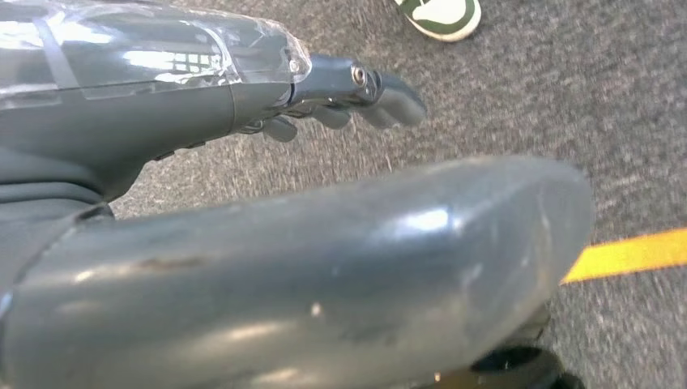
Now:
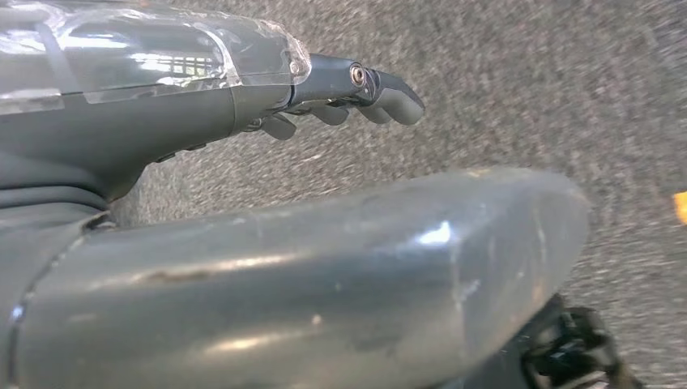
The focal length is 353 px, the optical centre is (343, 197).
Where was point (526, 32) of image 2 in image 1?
[543, 42]
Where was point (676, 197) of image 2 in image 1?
out of view
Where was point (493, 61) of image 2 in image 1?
[509, 72]
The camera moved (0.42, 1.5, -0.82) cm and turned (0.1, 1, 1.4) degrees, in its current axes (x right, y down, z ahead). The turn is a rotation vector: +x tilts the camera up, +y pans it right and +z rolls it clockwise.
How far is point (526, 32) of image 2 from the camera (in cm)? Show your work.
In image 1: (543, 42)
Lens distortion: small
With the camera's turn undone = (543, 42) rotated by (-0.1, -1, -1.4) degrees = (531, 39)
Parallax in y = 39 − 32 = 7 px, too small to triangulate
Depth ≈ 49.9 cm
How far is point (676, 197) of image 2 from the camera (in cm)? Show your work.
In image 1: out of view, so can't triangulate
Depth ≈ 40.8 cm
